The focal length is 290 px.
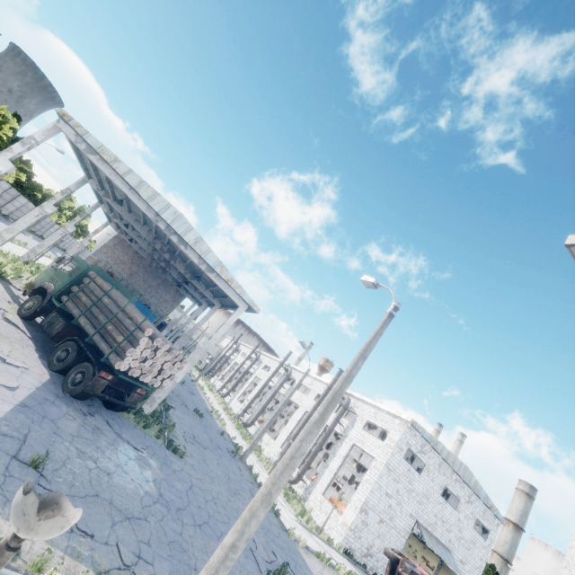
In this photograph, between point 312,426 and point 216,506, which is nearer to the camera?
point 312,426

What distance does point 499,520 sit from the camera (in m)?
30.0

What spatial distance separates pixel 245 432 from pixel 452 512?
23162 mm

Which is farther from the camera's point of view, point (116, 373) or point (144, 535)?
point (116, 373)

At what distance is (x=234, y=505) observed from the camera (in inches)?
541

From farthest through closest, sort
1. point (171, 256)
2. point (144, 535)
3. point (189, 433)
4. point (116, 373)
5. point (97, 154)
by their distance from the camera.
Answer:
point (171, 256), point (189, 433), point (97, 154), point (116, 373), point (144, 535)

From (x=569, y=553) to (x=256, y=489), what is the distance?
20783 mm

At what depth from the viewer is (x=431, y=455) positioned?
26.1 metres

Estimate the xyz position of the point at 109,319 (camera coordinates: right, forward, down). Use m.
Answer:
(-7.21, 11.62, 1.29)

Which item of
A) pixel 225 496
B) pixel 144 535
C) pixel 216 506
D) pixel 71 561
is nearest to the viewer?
pixel 71 561

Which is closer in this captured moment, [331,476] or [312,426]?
[312,426]

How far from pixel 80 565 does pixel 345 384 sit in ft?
21.2

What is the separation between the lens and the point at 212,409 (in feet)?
111

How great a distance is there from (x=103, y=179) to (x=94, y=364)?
535 inches

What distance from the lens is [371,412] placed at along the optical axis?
28.4m

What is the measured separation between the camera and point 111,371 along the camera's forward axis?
1135 centimetres

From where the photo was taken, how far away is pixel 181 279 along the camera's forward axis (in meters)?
28.6

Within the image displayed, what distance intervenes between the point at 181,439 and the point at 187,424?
3.95 meters

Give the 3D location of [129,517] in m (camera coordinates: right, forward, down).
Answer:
(-4.13, 7.54, 6.04)

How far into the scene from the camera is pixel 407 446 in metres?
24.9

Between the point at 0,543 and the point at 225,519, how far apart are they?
1322 centimetres

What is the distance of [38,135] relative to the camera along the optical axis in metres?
13.8

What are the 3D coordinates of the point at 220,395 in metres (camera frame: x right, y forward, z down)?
(-11.55, 49.62, 18.69)
